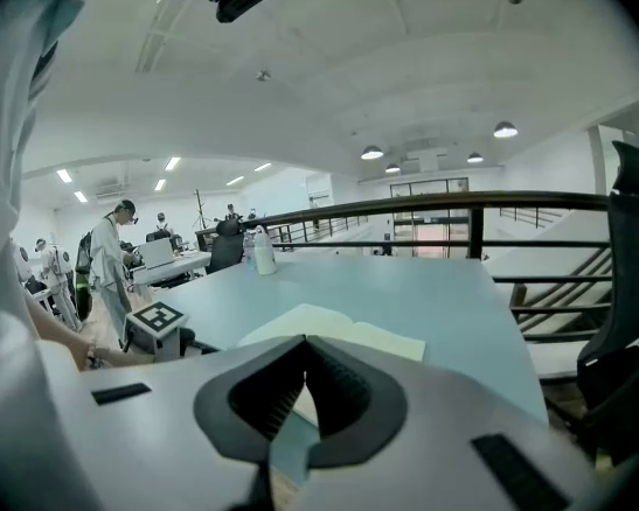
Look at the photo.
Estimate how far from the lens the notebook located at 335,326 is. [cm] Answer in a sentence. -> The photo places the notebook located at 335,326 at a depth of 37 cm.
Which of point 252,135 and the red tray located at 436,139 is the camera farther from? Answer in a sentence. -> I can't tell, because I don't see any red tray.
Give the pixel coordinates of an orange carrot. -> I can't spot any orange carrot.
Camera-to-point 405,140 range, in cm? Tell me briefly. -> The z-distance from the camera to point 405,140 is 485 cm.
